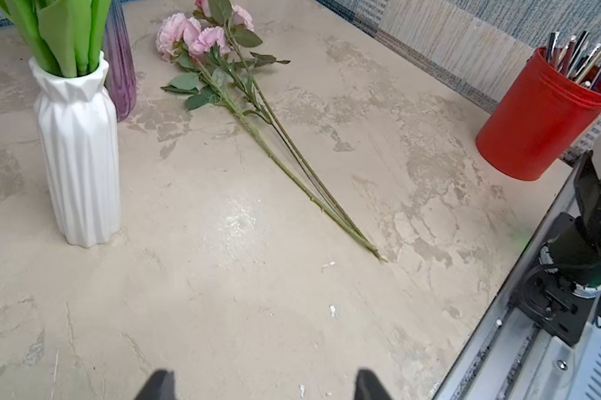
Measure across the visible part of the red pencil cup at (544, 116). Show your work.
Real span ≈ 15.0 cm
Endpoints: (505, 174), (569, 80)
Apparent span = √((569 - 505)² + (174 - 80)²) = 114 px
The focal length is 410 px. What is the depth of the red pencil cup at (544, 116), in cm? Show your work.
Distance = focal length · real span / apparent span = 410 · 15.0 / 114 = 53.9 cm
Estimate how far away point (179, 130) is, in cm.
54.7
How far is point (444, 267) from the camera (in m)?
0.48
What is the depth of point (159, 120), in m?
0.55
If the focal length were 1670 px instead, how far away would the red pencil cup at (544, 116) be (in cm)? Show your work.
Distance = focal length · real span / apparent span = 1670 · 15.0 / 114 = 219.7 cm
